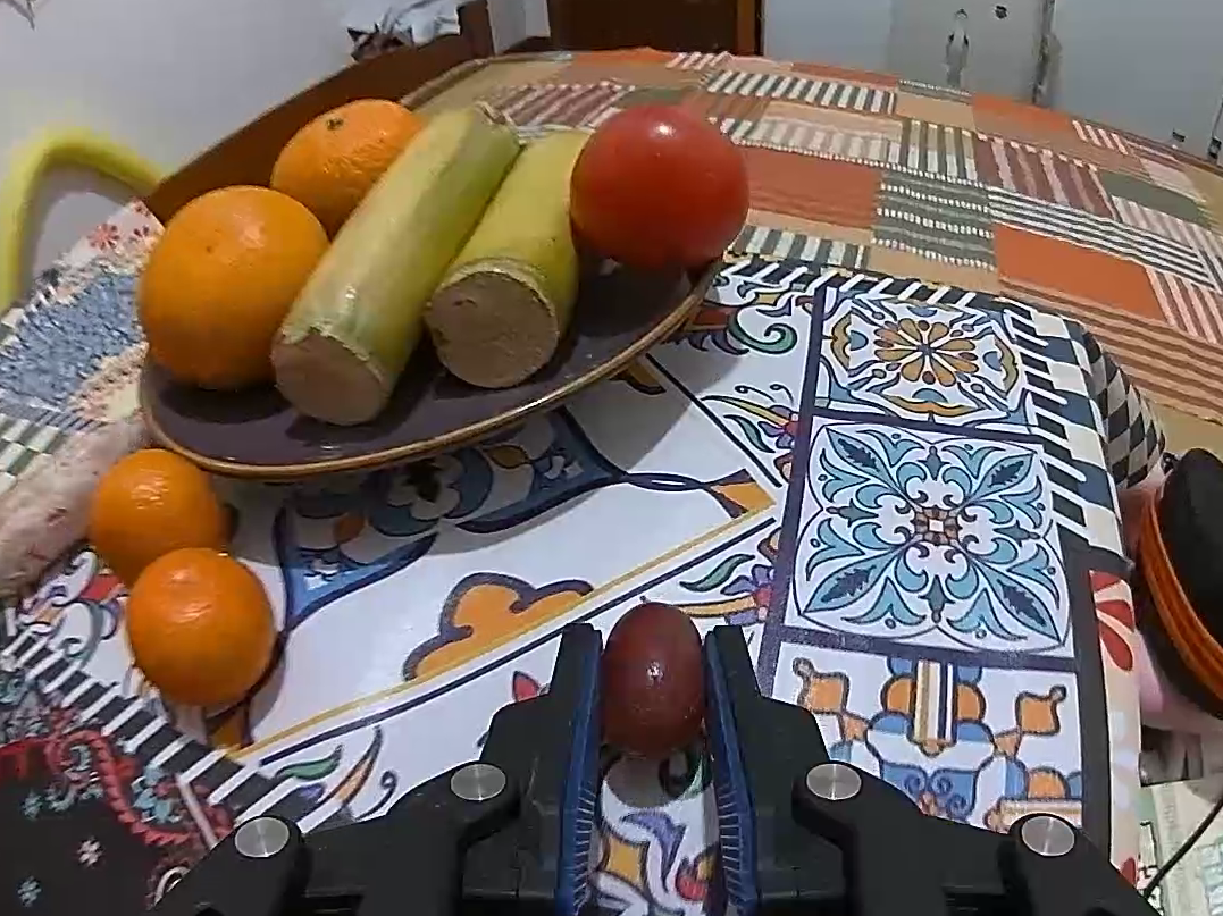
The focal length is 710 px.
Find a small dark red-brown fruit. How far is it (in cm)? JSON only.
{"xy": [648, 661], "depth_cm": 11.2}
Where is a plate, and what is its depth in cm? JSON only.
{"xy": [251, 436], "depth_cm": 16.9}
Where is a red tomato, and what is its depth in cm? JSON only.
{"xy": [654, 184], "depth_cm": 16.5}
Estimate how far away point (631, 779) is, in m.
0.120
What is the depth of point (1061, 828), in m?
0.062
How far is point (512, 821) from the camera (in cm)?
7.4
